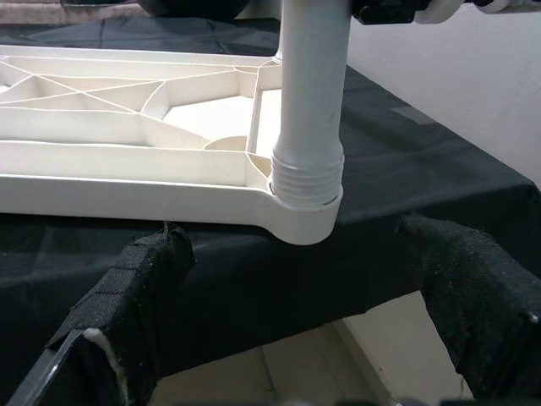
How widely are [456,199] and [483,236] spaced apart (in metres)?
0.251

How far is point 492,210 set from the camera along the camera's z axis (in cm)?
32.4

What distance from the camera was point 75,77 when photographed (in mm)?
376

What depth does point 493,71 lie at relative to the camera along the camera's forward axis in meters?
0.440

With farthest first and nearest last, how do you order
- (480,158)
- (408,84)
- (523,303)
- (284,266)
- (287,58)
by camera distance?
(408,84), (480,158), (284,266), (287,58), (523,303)

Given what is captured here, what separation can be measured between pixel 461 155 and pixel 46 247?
38.5cm

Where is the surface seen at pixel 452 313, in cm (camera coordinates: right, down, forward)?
(4.1, 2.5, 7.8)

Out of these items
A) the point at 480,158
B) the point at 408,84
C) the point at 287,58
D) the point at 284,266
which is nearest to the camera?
the point at 287,58

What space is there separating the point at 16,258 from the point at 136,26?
0.608 m

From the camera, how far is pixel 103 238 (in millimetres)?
230

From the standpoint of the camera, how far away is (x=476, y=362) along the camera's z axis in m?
0.070

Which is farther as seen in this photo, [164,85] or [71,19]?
[71,19]

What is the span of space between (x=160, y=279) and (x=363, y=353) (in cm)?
90.0

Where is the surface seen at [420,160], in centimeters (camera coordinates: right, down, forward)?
(15.0, -4.5, 34.6)

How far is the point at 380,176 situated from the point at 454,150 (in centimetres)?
11.6

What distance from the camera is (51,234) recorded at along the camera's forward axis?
23.1cm

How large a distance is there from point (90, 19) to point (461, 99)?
710mm

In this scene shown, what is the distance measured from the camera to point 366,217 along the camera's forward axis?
0.867 ft

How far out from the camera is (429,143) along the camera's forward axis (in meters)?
0.381

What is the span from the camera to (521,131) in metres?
0.423

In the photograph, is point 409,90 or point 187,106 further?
point 409,90

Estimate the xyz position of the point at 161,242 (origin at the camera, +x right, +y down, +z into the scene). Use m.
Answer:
(-0.028, 0.009, 0.086)

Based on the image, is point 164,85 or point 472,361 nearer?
point 472,361
